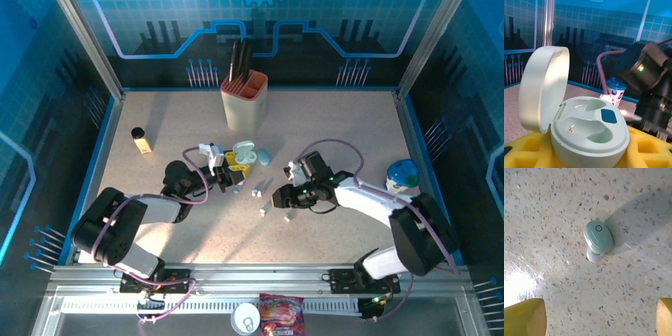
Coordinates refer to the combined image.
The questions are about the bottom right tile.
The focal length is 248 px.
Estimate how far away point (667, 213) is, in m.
0.133
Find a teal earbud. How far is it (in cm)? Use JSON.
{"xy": [598, 237], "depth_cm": 15.0}
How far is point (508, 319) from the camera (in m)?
0.073
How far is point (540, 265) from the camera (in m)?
0.210
